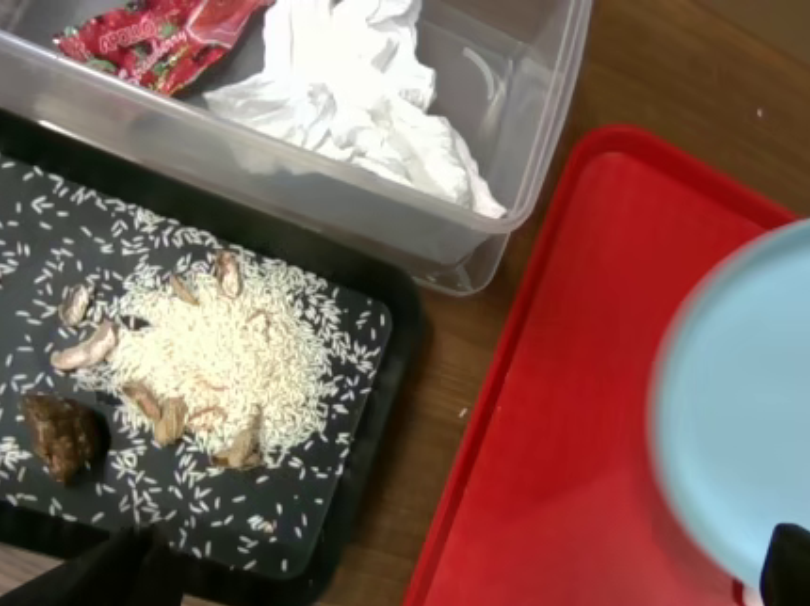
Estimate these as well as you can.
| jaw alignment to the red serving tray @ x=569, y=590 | Right: 59 mm; down: 225 mm |
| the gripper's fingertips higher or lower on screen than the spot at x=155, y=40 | Lower |
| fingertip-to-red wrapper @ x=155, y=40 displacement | Left: 184 mm; up: 74 mm; forward: 320 mm |
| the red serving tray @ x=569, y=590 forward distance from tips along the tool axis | 193 mm |
